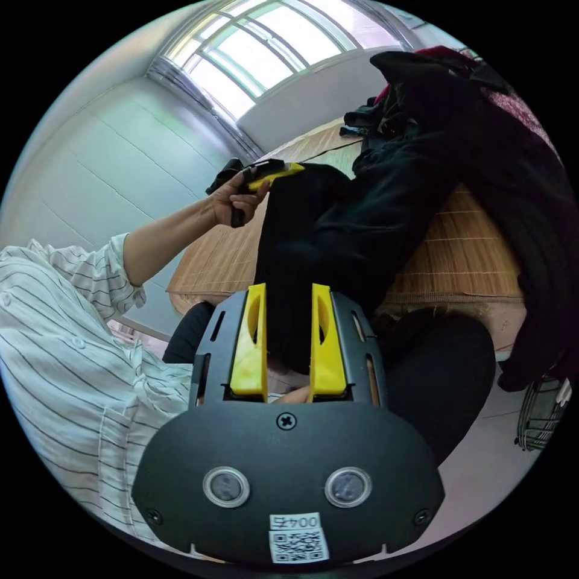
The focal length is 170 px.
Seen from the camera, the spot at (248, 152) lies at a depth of 2.026 m.
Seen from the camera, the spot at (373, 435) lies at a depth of 0.039 m.
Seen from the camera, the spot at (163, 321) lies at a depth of 1.517 m.
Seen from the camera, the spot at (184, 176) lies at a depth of 1.537 m.
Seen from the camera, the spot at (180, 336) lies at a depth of 0.471 m.
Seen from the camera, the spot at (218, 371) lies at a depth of 0.065 m.
